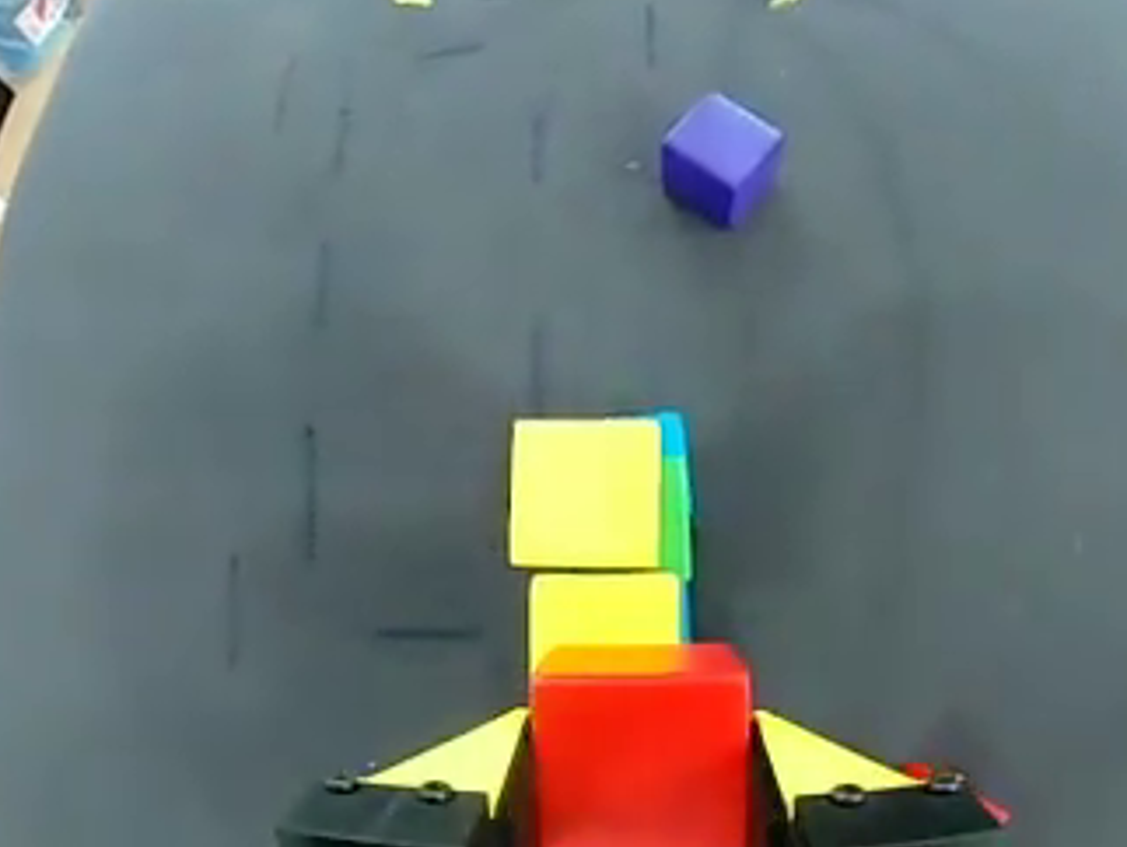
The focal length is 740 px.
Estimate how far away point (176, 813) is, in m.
0.219
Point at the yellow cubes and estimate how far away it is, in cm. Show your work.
Position in the image: (589, 495)
Endpoints: (512, 493), (659, 493)
Size in pixels = 659 - 512 = 147 px
True size ≈ 3.0 cm
Depth = focal length * true size / size in pixels = 740 * 3.0 / 147 = 15.1 cm
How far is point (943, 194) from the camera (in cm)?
25.9
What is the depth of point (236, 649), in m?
0.232
